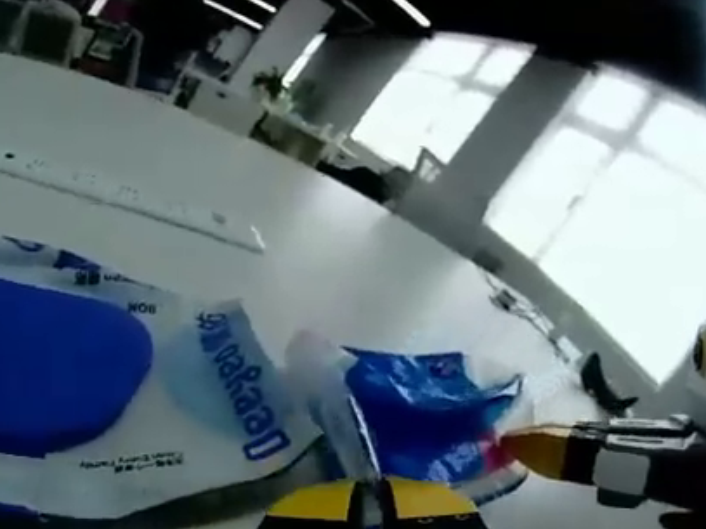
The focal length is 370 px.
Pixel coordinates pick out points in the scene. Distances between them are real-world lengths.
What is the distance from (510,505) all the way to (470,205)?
1.37m

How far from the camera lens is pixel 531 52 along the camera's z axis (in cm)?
269.9

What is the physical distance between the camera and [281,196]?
1.585ft

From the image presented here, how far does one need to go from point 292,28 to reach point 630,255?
16.946ft

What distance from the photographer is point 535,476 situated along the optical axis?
232 millimetres

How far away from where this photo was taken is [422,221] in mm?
1298

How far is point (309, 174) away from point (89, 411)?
743 millimetres

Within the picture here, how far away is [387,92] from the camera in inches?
160.21

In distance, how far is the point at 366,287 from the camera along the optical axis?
0.37 metres

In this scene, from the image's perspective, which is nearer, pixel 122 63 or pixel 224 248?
pixel 224 248

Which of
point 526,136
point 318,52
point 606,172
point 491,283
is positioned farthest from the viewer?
point 318,52

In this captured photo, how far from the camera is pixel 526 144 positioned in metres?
2.49

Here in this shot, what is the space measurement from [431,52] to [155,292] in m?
4.50

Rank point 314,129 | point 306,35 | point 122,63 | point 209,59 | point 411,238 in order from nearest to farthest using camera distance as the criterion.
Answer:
point 411,238 → point 122,63 → point 314,129 → point 209,59 → point 306,35

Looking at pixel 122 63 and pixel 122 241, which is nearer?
pixel 122 241

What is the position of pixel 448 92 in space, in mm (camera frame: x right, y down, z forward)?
(928, -1758, 3353)

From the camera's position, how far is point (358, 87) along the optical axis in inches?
179.42

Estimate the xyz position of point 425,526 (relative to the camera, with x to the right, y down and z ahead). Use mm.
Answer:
(18, 63, 72)

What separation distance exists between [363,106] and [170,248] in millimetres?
4555

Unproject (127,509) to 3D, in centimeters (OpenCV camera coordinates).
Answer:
(-5.9, 5.9, 6.6)

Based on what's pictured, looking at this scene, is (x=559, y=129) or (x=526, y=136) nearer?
(x=559, y=129)

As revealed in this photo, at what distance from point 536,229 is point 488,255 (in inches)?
15.62

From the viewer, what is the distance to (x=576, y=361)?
3.178 ft
